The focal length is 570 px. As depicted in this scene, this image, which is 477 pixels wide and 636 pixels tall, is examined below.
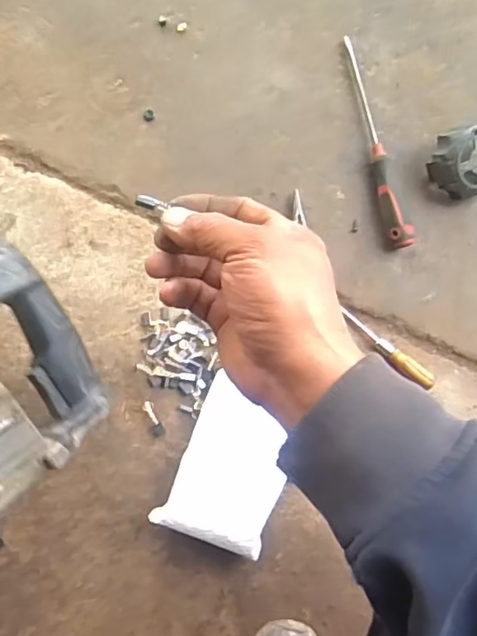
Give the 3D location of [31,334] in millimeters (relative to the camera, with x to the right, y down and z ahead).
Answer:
(-185, 14, 507)

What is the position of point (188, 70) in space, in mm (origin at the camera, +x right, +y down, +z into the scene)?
(-59, -293, 676)

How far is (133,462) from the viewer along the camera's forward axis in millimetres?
628

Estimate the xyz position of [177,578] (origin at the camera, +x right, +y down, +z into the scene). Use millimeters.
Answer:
(-68, 288, 621)

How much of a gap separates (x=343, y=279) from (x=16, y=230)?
0.378 meters

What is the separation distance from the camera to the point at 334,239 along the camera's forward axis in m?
0.676

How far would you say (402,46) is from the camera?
2.369ft

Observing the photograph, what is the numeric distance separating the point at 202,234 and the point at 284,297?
0.063 m

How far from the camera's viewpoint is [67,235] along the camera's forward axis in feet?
2.101

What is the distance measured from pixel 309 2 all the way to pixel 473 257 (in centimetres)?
37.8

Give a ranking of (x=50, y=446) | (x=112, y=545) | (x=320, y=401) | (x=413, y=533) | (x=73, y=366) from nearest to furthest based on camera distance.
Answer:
1. (x=413, y=533)
2. (x=320, y=401)
3. (x=50, y=446)
4. (x=73, y=366)
5. (x=112, y=545)

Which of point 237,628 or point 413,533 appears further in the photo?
point 237,628

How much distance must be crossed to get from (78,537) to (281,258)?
1.473ft

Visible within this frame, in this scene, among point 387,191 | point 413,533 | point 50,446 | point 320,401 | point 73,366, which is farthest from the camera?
point 387,191

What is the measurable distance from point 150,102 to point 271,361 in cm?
48.0

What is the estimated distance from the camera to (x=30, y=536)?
59.2 centimetres

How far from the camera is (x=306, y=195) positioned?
2.223 feet

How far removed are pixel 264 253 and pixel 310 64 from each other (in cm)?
50.5

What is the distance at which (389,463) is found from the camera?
26.9cm

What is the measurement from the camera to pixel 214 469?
601 mm

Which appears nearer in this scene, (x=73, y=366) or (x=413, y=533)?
(x=413, y=533)

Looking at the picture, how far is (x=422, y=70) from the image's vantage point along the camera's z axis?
72.5 centimetres
